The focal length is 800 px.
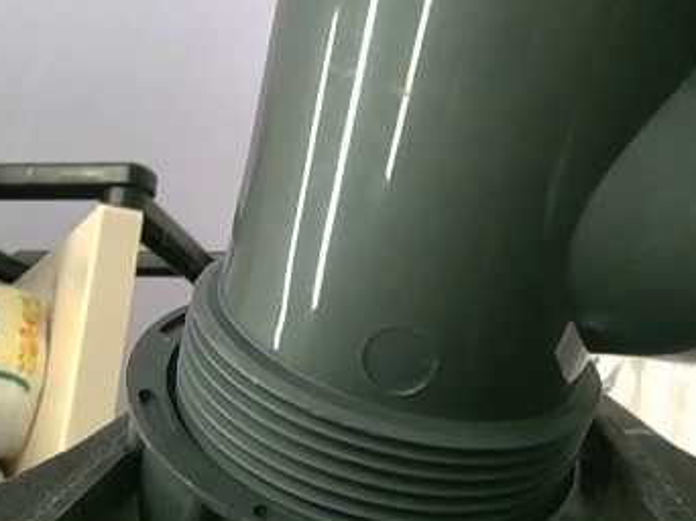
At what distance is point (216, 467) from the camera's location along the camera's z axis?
9.8cm

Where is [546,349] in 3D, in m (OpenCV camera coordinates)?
(0.024, 0.011, 0.093)

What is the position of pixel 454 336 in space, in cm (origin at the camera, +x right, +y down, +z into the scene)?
(1.2, 0.9, 8.9)

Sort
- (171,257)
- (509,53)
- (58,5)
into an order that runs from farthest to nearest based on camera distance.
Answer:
1. (58,5)
2. (171,257)
3. (509,53)

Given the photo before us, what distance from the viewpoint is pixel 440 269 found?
8.6 cm

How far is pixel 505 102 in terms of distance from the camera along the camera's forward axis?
80 millimetres

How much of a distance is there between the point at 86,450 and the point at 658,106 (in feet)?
0.28

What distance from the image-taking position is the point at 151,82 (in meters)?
0.69

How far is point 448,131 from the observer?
0.08 m

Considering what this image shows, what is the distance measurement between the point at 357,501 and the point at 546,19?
5.6cm

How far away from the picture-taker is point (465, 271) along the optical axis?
0.09 m

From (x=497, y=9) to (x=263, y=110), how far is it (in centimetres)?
3.2

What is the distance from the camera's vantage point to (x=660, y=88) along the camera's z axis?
8.3 cm

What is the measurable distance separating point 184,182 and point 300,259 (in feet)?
2.10

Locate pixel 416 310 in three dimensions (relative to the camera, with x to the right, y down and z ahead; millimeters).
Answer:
(8, 6, 88)

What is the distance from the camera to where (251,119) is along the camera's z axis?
2.413 ft

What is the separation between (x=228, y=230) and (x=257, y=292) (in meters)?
0.65

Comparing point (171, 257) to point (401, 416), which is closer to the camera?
point (401, 416)

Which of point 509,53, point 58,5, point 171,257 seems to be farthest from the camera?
point 58,5

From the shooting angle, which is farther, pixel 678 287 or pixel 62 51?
pixel 62 51

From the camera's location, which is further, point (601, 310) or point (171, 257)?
point (171, 257)

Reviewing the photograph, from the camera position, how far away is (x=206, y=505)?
0.307 feet
